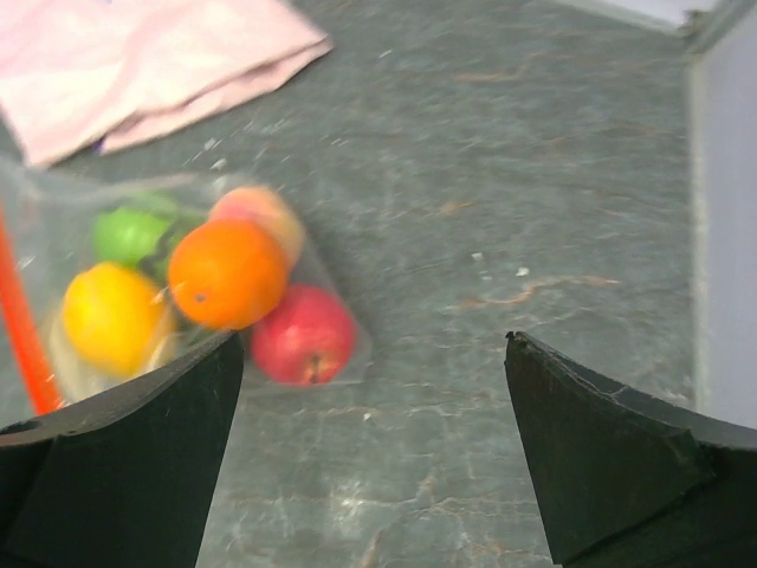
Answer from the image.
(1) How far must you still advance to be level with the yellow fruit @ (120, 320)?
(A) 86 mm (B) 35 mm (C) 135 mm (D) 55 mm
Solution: (A)
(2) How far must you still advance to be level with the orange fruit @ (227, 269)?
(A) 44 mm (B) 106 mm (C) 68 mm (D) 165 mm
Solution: (B)
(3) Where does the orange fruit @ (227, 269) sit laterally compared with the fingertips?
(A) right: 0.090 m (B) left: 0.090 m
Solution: (B)
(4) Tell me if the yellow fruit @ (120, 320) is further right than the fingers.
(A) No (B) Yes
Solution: (A)
